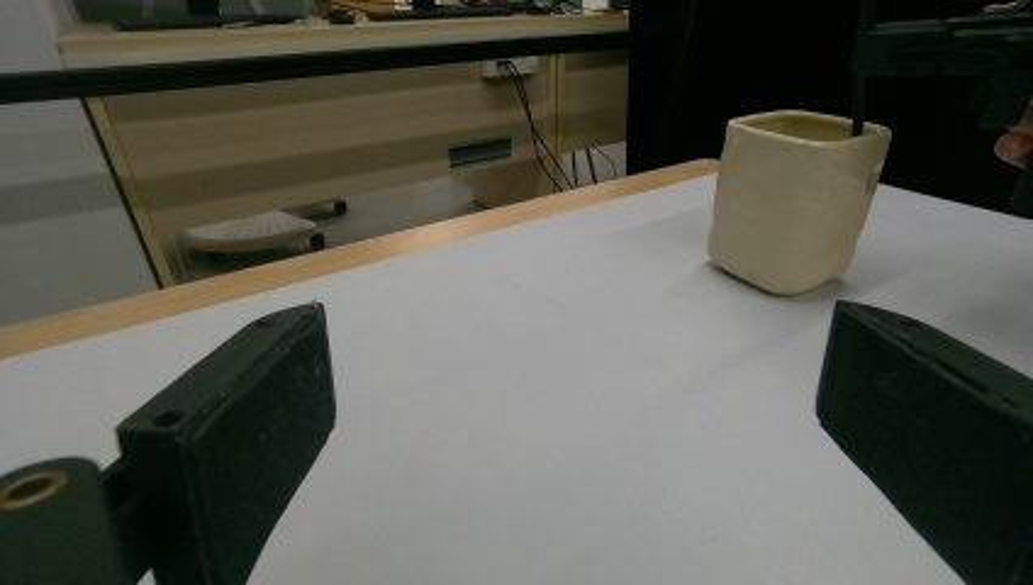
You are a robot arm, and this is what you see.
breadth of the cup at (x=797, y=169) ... 99 millimetres.
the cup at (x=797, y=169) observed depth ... 316 millimetres.
